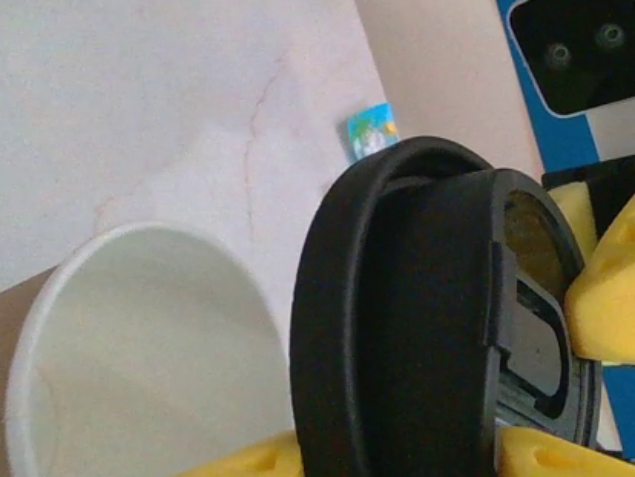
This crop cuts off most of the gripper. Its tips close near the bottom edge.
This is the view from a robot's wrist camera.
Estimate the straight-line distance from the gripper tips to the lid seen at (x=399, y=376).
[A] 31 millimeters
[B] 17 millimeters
[B]
